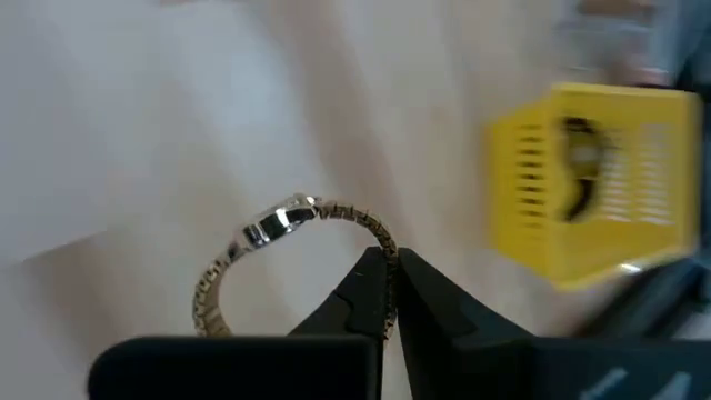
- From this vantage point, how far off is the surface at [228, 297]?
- 17.4 cm.
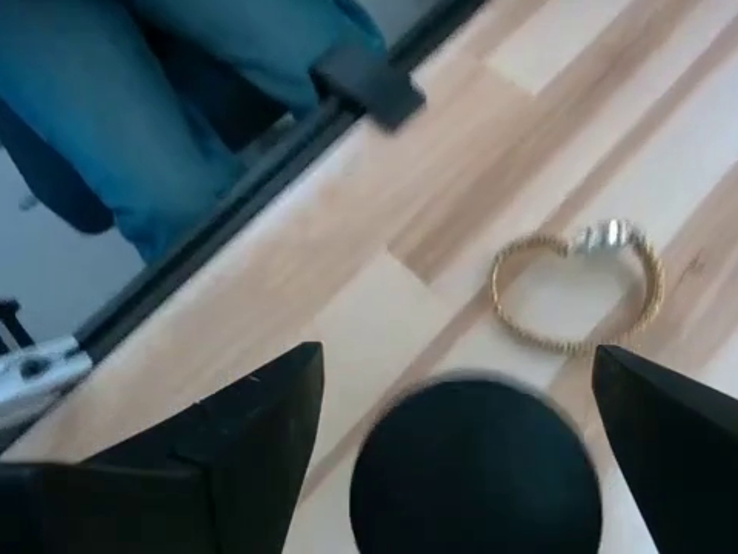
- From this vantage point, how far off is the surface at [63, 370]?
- 21.9 cm.
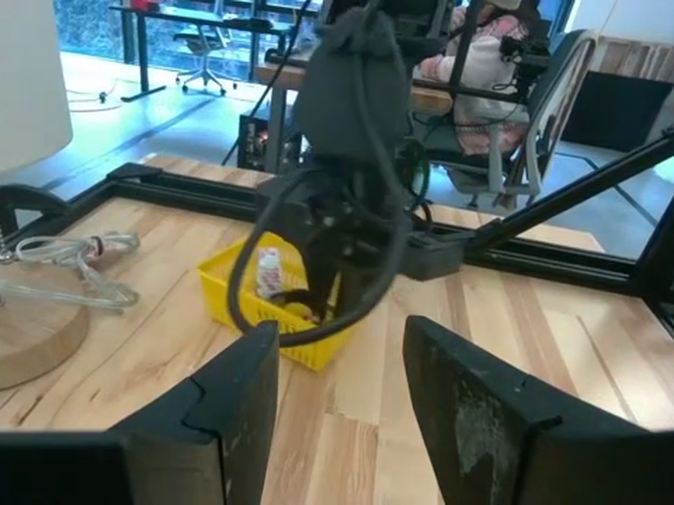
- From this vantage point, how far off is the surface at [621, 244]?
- 285.1 cm.
